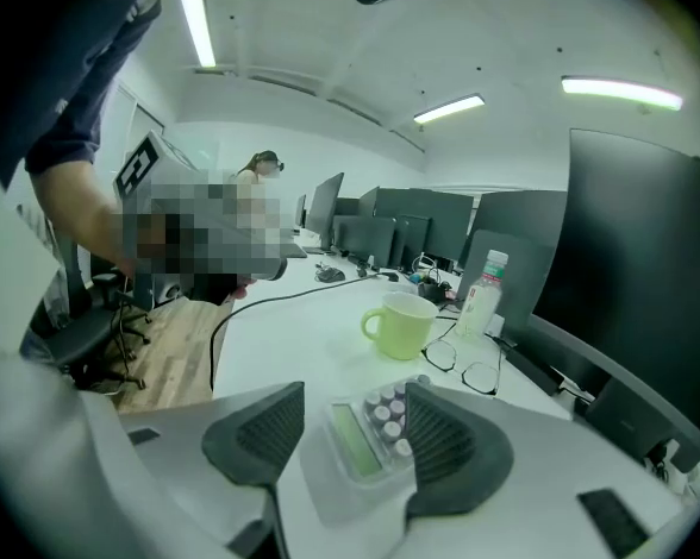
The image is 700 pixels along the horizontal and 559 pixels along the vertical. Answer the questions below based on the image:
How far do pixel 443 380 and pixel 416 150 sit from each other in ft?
16.489

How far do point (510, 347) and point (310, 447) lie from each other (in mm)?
413

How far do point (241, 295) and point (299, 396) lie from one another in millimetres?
141

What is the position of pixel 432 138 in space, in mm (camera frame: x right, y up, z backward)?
(1898, 3357, -3401)

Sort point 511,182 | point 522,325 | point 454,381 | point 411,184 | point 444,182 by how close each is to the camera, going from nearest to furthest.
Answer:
1. point 454,381
2. point 522,325
3. point 511,182
4. point 444,182
5. point 411,184

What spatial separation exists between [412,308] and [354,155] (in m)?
3.817

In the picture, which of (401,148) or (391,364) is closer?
(391,364)

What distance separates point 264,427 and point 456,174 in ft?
14.634

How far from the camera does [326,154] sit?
296.7cm

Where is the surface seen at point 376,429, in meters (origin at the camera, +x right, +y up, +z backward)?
(0.024, -0.142, -0.136)

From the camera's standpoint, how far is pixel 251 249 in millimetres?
131

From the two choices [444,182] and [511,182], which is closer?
[511,182]

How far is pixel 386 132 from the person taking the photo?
3.312m

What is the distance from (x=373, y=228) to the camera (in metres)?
0.906

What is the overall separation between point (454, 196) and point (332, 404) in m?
0.938

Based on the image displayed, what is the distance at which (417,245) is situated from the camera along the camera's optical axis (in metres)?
0.863

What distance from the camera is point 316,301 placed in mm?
433

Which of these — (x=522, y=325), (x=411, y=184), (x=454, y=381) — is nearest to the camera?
(x=454, y=381)

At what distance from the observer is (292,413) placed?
0.085 metres

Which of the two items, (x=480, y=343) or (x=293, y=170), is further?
(x=293, y=170)

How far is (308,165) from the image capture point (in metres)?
2.900

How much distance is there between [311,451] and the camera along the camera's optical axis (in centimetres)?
12.3

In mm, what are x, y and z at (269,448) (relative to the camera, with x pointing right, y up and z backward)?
(-40, -81, -61)
